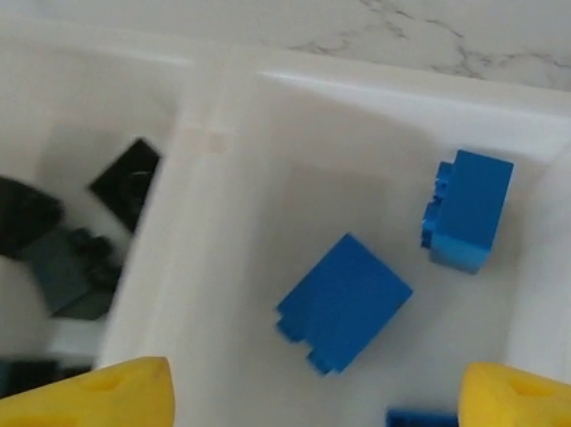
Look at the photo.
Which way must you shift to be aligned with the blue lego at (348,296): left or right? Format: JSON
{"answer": "right"}
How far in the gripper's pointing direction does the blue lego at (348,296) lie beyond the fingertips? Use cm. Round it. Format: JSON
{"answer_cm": 8}
